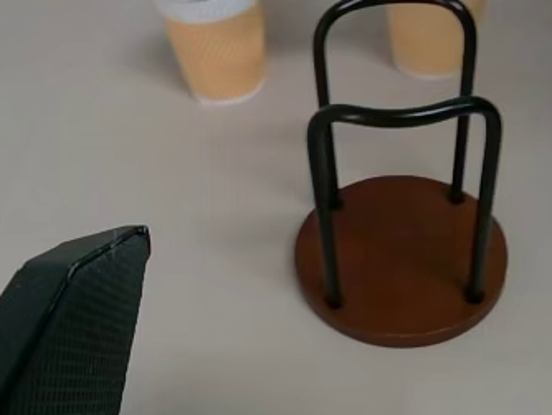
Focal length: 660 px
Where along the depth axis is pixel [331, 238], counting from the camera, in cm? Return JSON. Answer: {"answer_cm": 26.3}
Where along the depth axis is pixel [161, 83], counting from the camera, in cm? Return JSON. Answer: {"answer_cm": 45.6}
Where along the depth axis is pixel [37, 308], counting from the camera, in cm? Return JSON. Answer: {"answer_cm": 6.9}
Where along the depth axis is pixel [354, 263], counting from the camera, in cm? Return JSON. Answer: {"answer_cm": 30.7}
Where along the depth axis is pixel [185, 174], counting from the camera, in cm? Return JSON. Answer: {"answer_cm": 38.6}
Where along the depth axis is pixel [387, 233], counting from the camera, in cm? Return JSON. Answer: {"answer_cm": 31.6}
